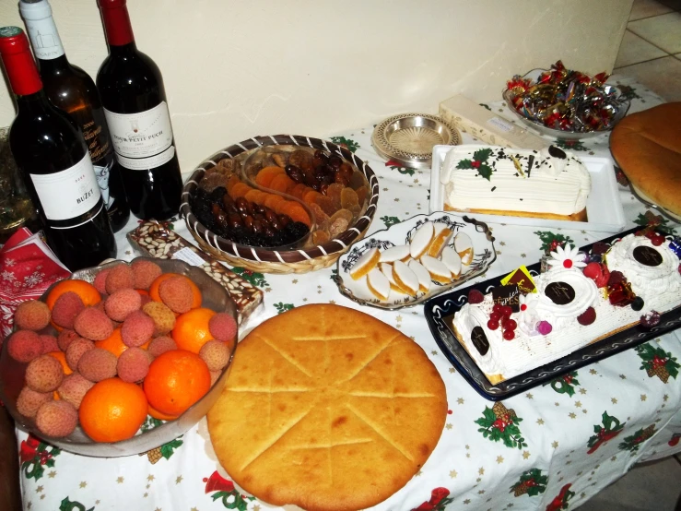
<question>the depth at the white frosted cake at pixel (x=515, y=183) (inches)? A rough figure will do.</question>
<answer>Relative to the camera, the white frosted cake at pixel (x=515, y=183) sits at a depth of 47 in.</answer>
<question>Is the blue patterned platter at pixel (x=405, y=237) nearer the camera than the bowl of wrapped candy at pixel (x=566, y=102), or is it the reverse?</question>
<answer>Of the blue patterned platter at pixel (x=405, y=237) and the bowl of wrapped candy at pixel (x=566, y=102), the camera is closer to the blue patterned platter.</answer>
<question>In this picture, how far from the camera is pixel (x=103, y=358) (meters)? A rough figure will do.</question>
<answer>Looking through the camera, pixel (x=103, y=358) is about 0.84 m away.</answer>
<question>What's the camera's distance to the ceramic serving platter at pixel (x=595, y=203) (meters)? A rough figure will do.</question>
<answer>The ceramic serving platter at pixel (x=595, y=203) appears at a camera distance of 1.23 m.</answer>
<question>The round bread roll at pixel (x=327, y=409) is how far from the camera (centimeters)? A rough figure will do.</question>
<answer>Seen from the camera, the round bread roll at pixel (x=327, y=409) lies at a depth of 93 cm.</answer>
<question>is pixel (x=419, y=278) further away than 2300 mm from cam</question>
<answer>No</answer>
